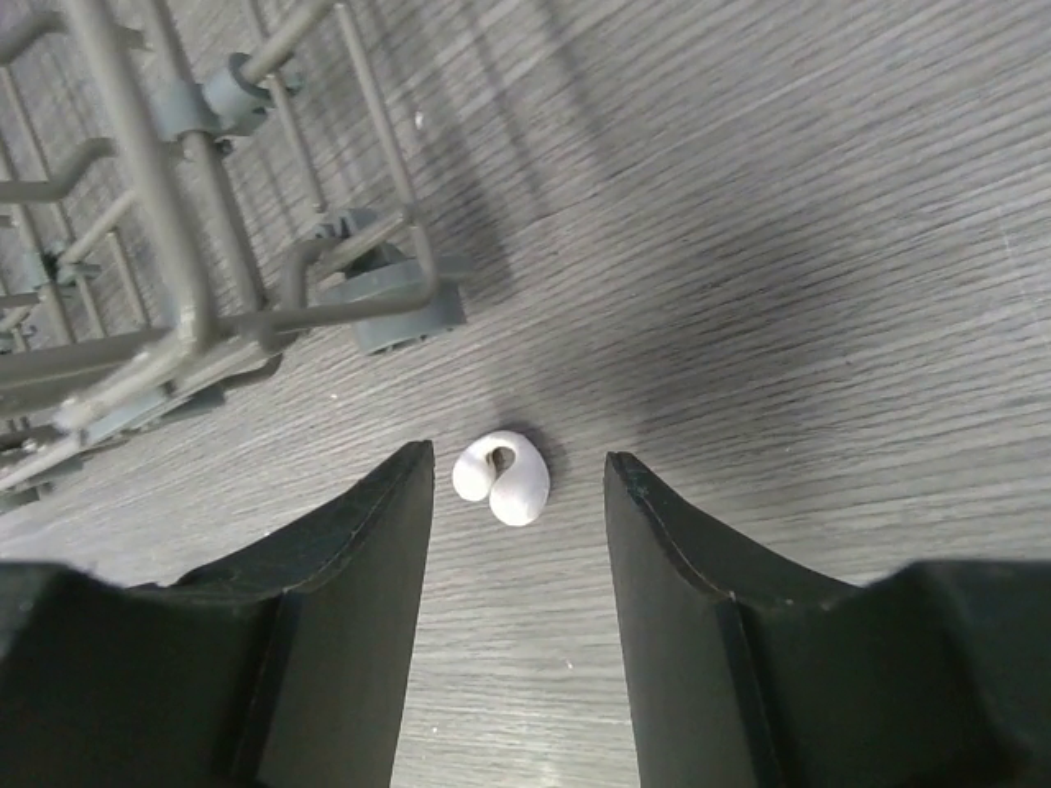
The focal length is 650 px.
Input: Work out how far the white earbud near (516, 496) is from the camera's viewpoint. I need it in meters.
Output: 0.165
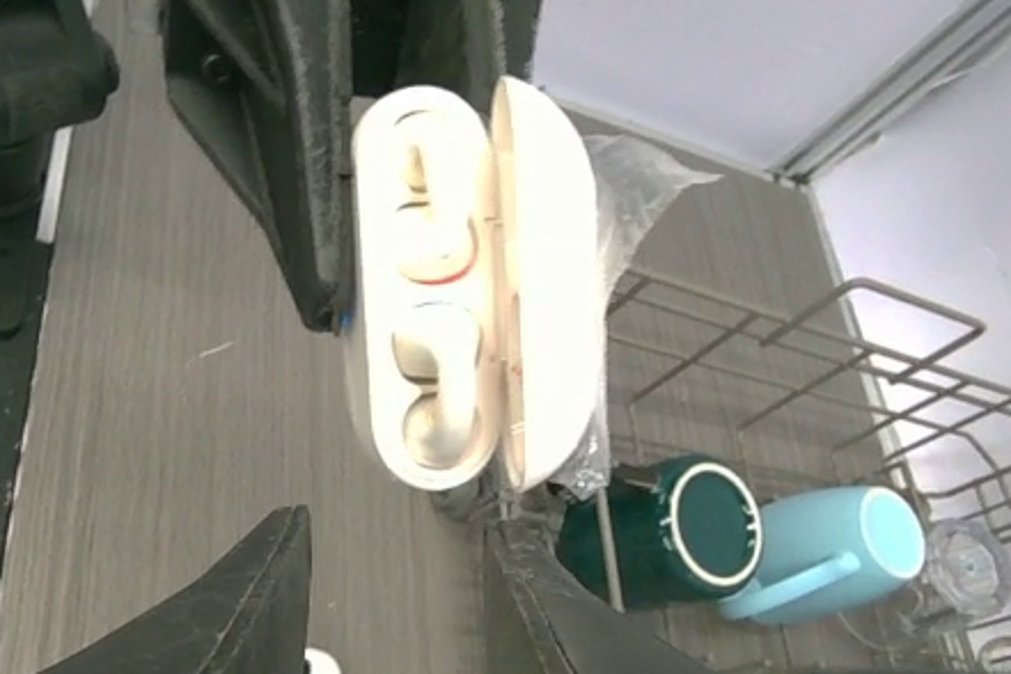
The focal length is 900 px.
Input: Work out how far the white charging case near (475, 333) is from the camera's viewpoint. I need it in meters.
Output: 0.143
